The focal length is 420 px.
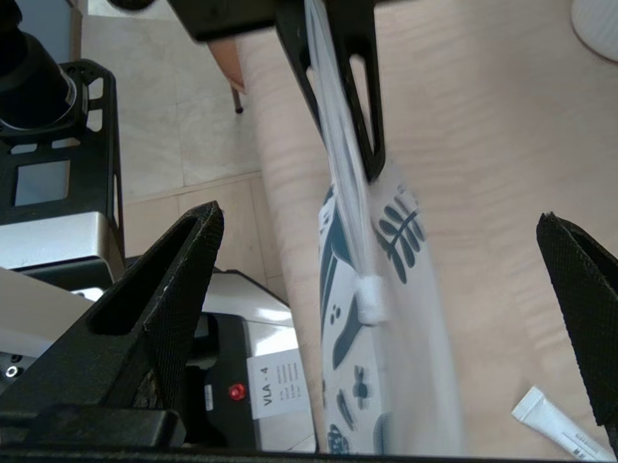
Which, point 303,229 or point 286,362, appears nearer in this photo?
point 303,229

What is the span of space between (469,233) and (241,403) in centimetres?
62.2

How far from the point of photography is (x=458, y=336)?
0.225 metres

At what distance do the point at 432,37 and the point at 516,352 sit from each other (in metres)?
0.259

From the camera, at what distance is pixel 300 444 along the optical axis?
701mm

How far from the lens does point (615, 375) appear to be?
78 millimetres

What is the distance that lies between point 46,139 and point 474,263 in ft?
1.703

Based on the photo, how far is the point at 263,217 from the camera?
1219mm

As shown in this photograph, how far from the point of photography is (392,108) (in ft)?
1.000

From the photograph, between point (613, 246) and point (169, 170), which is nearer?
point (613, 246)

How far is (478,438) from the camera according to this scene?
21.1 cm

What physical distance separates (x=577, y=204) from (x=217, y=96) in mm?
1374

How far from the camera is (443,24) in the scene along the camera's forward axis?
342mm

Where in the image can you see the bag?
(351, 334)

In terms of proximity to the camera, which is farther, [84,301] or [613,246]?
[84,301]

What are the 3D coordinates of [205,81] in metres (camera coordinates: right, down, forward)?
(-0.362, -0.532, 1.496)

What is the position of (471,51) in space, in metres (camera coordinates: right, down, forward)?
(0.132, -0.147, 0.324)

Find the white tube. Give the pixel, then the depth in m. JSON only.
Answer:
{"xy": [561, 427], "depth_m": 0.199}

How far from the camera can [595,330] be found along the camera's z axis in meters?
0.085
